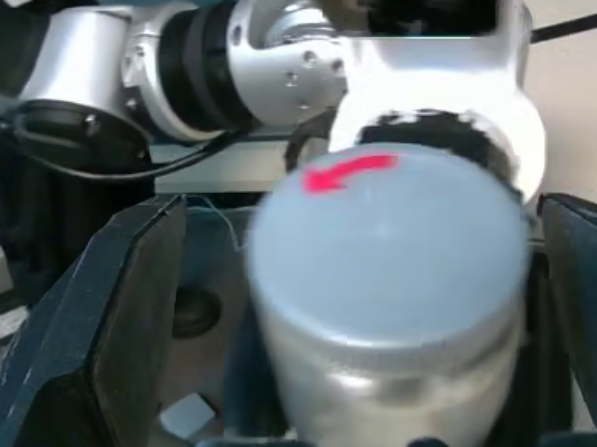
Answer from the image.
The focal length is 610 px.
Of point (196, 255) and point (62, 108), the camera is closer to point (62, 108).
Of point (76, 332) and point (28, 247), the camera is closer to point (76, 332).
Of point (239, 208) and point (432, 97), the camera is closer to point (432, 97).
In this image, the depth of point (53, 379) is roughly eight centimetres.
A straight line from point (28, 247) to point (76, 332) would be eighty-nine centimetres long.
